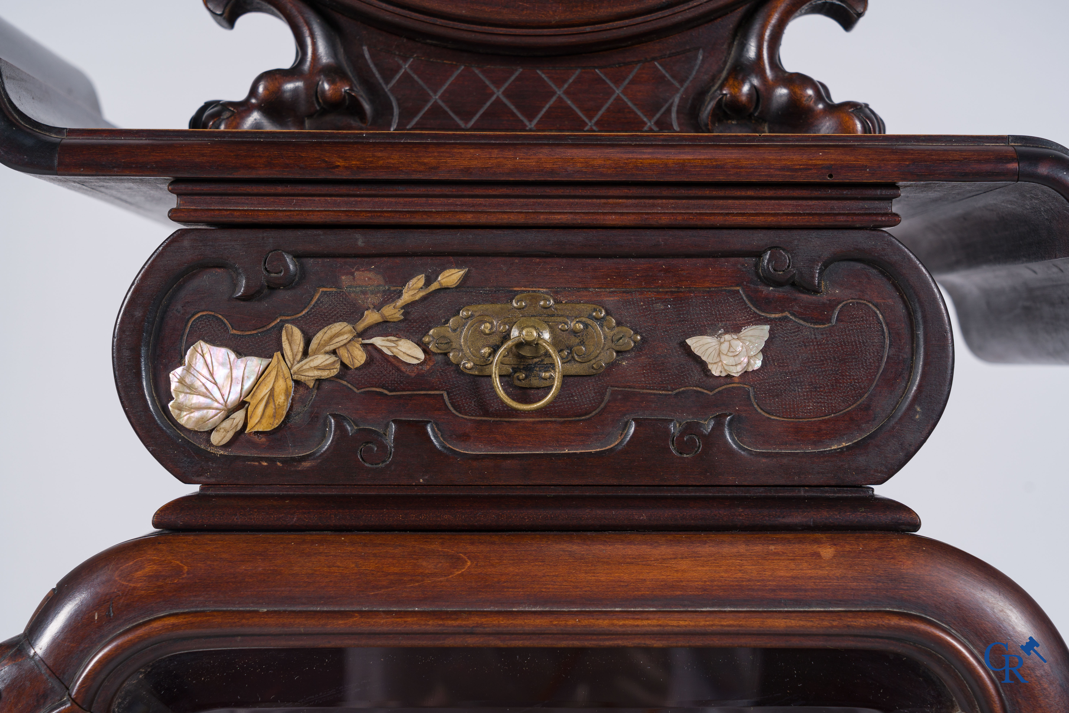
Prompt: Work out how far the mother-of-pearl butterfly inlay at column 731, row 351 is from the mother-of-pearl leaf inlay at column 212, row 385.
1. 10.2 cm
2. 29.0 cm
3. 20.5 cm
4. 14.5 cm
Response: 3

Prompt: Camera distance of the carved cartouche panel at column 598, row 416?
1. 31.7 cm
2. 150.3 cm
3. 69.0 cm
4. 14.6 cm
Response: 1

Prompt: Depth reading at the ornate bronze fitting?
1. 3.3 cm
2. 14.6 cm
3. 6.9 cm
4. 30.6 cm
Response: 4

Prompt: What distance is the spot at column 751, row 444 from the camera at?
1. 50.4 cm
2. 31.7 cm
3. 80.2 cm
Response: 2

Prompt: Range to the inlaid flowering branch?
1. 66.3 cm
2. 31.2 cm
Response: 2

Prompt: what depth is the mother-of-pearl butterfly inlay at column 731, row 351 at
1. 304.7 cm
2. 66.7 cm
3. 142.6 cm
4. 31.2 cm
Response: 4

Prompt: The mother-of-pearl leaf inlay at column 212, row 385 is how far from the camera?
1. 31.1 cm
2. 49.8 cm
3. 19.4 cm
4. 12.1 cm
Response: 1

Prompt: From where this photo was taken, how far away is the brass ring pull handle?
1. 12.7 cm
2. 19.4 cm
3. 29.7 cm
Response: 3

